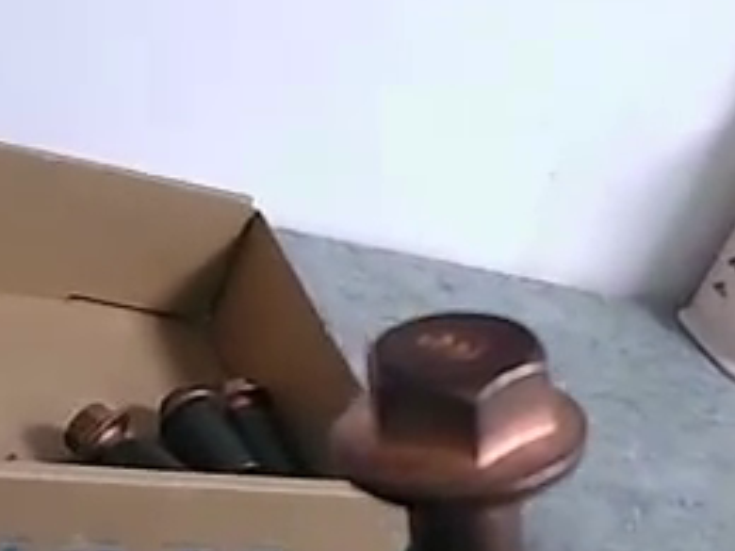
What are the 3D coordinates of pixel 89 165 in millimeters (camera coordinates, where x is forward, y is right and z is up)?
(416, -86, 34)

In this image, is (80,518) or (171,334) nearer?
(80,518)

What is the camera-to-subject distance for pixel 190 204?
1.425ft

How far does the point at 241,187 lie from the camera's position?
0.548m

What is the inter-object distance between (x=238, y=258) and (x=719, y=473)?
240 millimetres

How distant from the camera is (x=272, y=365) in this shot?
418 millimetres

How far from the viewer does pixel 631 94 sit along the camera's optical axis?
609mm

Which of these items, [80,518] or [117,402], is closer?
[80,518]

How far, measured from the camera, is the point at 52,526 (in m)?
0.294

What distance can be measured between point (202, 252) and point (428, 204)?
17.2cm

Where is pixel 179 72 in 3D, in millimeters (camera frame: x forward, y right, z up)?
(510, -71, 77)

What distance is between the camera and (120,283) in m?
0.442

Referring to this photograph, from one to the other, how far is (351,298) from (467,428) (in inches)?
16.85

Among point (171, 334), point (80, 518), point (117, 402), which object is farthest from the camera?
point (171, 334)

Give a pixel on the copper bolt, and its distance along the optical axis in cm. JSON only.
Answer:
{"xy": [467, 425], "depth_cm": 11.0}

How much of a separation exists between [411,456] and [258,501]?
20.9cm

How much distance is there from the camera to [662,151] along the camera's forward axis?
0.637 m

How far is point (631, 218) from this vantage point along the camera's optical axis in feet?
2.148
